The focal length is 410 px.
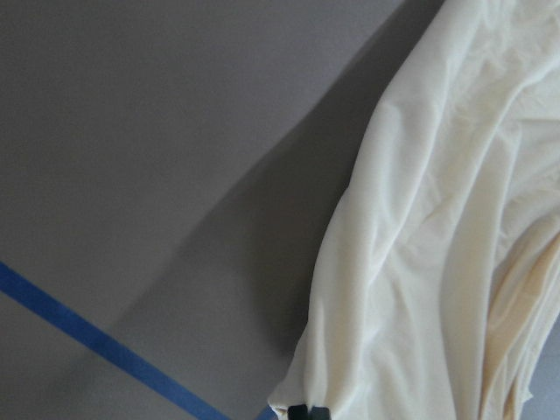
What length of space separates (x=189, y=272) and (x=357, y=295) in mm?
85

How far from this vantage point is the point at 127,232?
19.1 cm

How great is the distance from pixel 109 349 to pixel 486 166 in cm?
24.6

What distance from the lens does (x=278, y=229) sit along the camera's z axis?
8.85 inches

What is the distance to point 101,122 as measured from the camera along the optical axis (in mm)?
177

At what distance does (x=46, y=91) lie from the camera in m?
0.17

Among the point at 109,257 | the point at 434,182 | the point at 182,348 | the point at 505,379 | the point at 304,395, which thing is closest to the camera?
the point at 304,395

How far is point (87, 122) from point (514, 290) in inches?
11.99

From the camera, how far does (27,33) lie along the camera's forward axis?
0.16 metres

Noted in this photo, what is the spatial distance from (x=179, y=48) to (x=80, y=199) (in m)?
0.08

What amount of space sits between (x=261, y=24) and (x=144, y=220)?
0.362 ft

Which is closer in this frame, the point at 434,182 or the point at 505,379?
the point at 434,182

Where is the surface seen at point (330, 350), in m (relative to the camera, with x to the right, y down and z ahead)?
(0.021, 0.058, 0.171)

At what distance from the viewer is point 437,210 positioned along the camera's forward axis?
0.823ft

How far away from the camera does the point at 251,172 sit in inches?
8.33

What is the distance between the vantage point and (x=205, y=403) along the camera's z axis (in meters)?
0.23

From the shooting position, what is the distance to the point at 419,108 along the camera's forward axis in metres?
0.22

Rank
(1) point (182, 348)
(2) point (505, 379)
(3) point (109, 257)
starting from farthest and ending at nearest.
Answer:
(2) point (505, 379) > (1) point (182, 348) > (3) point (109, 257)

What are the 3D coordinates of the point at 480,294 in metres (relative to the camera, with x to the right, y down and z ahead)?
(0.136, 0.056, 0.277)

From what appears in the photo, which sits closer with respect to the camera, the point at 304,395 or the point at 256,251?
the point at 304,395

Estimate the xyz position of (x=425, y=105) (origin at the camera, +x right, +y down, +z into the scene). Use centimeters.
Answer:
(7.7, -5.7, 21.7)

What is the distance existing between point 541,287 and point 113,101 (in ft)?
1.03

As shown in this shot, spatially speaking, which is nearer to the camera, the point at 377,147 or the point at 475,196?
the point at 377,147
